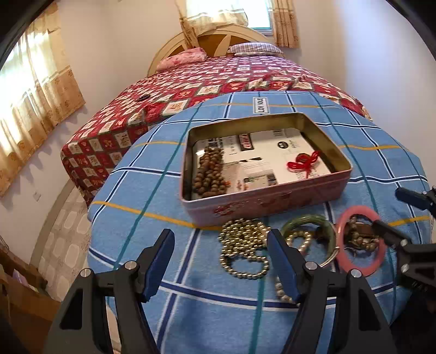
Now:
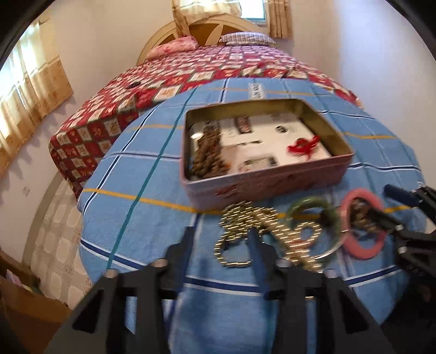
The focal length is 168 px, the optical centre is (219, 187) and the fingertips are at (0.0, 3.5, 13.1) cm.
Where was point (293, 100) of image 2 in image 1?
[295, 115]
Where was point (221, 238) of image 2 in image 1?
[219, 252]
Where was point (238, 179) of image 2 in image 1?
[234, 198]
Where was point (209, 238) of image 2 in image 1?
[206, 252]
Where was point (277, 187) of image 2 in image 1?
[274, 205]
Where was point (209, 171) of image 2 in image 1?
[209, 189]
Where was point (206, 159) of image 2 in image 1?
[206, 177]
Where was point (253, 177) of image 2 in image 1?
[250, 196]
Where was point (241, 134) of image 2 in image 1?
[243, 151]
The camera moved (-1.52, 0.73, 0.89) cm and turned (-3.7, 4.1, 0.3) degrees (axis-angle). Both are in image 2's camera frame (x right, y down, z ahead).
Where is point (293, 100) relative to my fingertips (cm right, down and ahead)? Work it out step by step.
In image 1: (295, 115)
Lens distortion: too large to triangulate
Depth by eye ≈ 23.3 cm
Right of the camera ≈ 12.4 cm
Down from the camera ≈ -14.5 cm
Offset = (right, down, depth) - fingertips = (12.4, -14.5, 23.3) - (0.0, 3.5, 13.1) = (12.4, -18.0, 10.2) cm
Between the fingers? no
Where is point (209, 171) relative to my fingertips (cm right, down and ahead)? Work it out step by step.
In image 1: (209, 189)
Lens distortion: small
Without the rotation = (209, 189) rotated by (3.7, -4.1, -0.3) degrees = (197, 178)
Parallax in x = 197 - 209 = -12 px
Pixels from centre = 197 - 219 = -22 px
Depth = (focal length · move right - pixels from centre · move ahead) / parallax = (168 · (-1.52) - (-22) · 0.89) / (-12) = (-255.36 - (-19.58)) / (-12) = -235.78 / (-12) = 19.6 cm
Right of the camera = (x - centre x) · depth / focal length = (209 - 219) · 19.6 / 168 = -1.2 cm
Down from the camera = (y - centre y) · depth / focal length = (171 - 187) · 19.6 / 168 = -1.9 cm
Offset = (right, down, depth) - fingertips = (-1.2, -1.9, 19.6) - (0.0, 3.5, 13.1) = (-1.2, -5.4, 6.5) cm
Between the fingers? no
